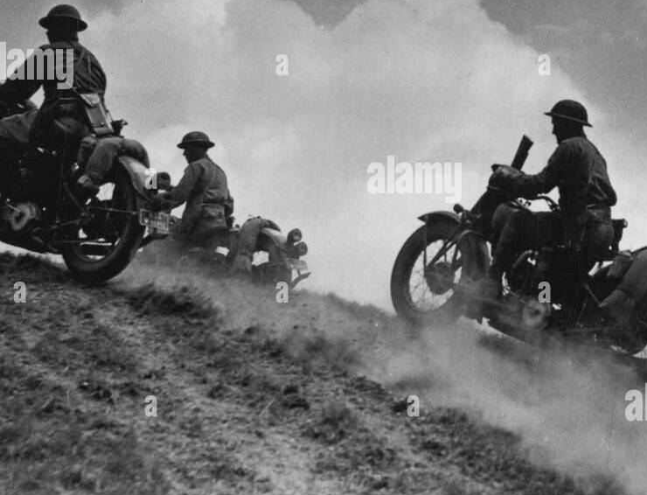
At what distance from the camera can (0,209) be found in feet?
43.1

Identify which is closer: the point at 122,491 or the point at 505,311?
the point at 122,491

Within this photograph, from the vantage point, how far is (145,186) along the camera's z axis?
1185 centimetres

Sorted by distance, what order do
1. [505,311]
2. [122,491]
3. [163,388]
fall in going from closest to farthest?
[122,491], [163,388], [505,311]

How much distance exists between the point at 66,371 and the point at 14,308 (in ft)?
6.05

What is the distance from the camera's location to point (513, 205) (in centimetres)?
1201

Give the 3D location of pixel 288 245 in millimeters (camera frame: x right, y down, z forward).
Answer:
(-584, -38, 17684)

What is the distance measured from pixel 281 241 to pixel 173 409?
8399 mm

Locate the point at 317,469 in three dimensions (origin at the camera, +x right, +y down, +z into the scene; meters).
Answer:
(-0.04, 1.77, 8.46)

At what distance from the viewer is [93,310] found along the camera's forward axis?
1156cm

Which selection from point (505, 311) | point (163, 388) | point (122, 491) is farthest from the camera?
point (505, 311)

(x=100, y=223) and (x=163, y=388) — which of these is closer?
(x=163, y=388)

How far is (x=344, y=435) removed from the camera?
903 centimetres

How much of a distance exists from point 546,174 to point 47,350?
18.8 ft

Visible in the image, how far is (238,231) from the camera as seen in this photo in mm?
17766

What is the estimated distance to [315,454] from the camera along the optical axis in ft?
28.6

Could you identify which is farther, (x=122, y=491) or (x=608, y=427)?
(x=608, y=427)

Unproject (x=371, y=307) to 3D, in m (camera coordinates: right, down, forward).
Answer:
(0.64, 0.80, 14.01)

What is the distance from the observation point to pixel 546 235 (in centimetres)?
1181

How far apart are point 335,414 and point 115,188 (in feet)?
14.1

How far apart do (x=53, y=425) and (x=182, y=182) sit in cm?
888

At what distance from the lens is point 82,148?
40.6 feet

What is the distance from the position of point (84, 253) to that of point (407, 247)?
3782 millimetres
